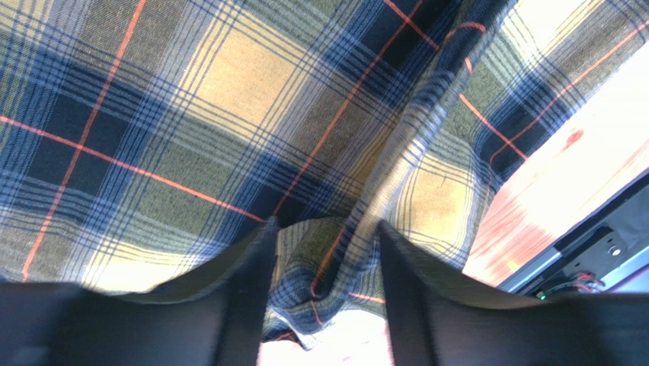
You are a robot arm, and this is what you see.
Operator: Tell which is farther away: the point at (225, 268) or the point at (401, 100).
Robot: the point at (401, 100)
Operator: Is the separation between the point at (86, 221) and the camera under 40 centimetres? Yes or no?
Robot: yes
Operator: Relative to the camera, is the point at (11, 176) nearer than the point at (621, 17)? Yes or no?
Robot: yes
